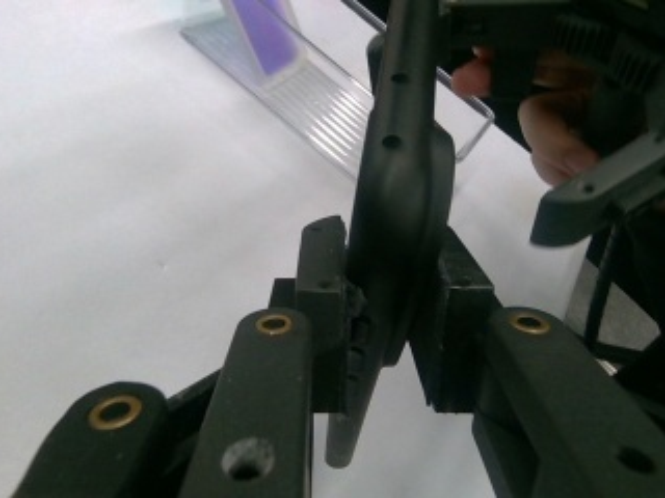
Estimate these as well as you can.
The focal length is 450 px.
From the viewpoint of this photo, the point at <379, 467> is 253mm away.
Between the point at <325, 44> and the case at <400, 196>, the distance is 428mm.
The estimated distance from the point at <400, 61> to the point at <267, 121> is 283mm.
